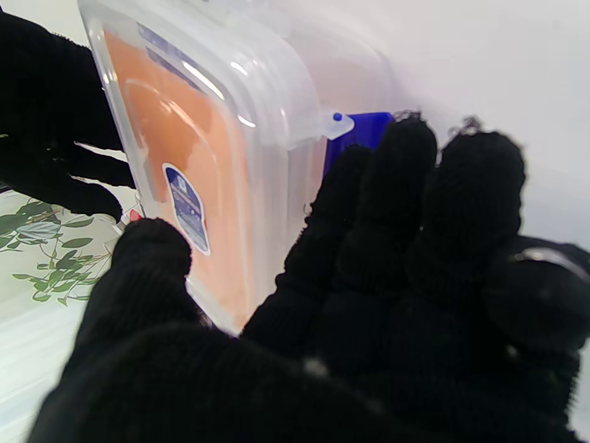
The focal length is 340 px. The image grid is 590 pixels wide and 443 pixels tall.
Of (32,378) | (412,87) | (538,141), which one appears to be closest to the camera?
(538,141)

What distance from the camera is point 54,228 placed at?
82.5cm

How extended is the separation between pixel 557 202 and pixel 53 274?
2.884 ft

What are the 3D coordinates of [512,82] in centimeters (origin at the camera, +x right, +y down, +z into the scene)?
(7.6, -4.9, 10.9)

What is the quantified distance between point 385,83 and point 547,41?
0.063 m

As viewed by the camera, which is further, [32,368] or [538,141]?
[32,368]

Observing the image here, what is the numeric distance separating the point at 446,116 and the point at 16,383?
0.739m

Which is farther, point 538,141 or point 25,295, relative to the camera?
point 25,295

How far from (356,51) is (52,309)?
775mm

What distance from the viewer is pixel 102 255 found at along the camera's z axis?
0.789 metres

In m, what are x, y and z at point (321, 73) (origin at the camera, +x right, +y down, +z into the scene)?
(0.014, -0.075, 0.170)

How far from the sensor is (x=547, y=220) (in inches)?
4.66

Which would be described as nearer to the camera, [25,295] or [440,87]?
[440,87]

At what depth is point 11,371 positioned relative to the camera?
0.598m

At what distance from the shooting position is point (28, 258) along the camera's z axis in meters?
0.772

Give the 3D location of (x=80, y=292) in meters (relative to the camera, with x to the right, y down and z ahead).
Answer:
(-0.428, 0.143, 0.726)

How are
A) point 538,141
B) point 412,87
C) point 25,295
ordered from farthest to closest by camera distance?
point 25,295 → point 412,87 → point 538,141

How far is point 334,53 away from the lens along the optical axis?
0.522 ft

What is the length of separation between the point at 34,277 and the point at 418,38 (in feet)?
2.833

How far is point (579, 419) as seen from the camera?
0.470 feet

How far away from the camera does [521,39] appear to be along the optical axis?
102 mm

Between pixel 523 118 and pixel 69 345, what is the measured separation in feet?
2.463

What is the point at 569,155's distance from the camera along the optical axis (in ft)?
0.343
